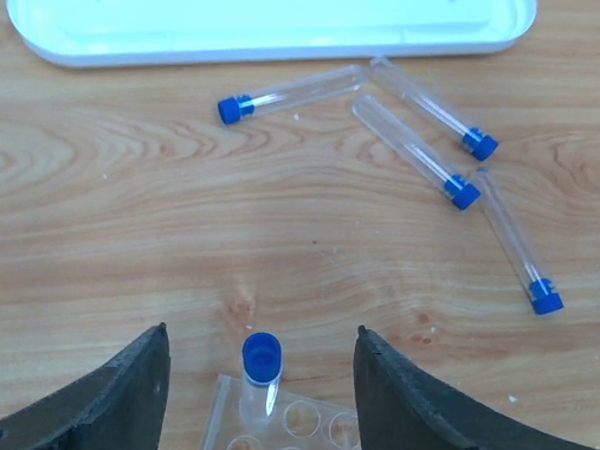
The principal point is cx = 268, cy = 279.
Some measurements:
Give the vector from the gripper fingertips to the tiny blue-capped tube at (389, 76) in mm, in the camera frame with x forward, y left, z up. 142, -71, 134
